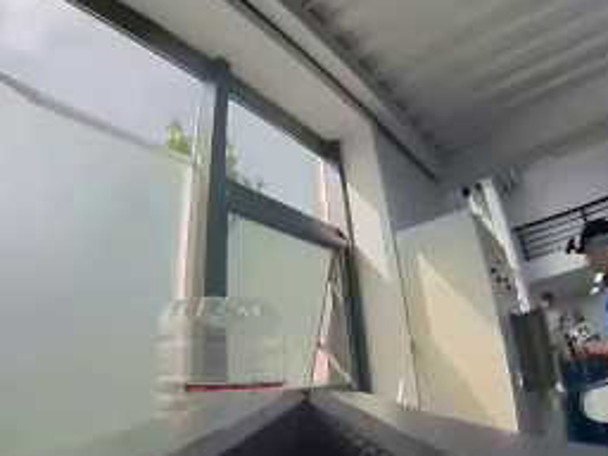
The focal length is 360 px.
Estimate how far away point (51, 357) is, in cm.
78.2
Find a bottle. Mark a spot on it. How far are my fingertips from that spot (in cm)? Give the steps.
Where the fingertips would meet: at (325, 381), depth ≈ 11.0 cm
Bottle: at (219, 345), depth ≈ 55.4 cm
Forward = object depth - fingertip depth = 55.4 - 11.0 = 44.4 cm
Right of the fingertips ≈ -14.0 cm
Down from the fingertips ≈ 15.5 cm
Distance = sqrt(forward^2 + right^2 + down^2) = sqrt(44.4^2 + (-14.0)^2 + 15.5^2) = 49.1 cm
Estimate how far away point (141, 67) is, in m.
1.330
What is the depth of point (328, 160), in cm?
221.1
